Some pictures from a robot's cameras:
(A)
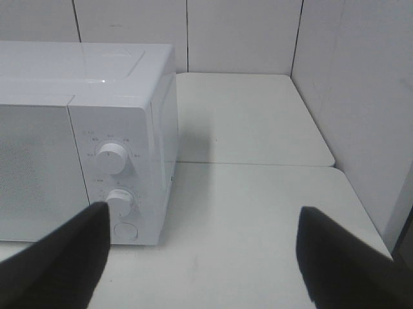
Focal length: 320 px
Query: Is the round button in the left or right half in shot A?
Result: Left
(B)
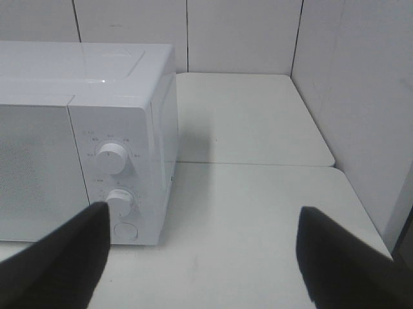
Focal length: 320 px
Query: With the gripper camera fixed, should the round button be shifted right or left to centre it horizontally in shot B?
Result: Right
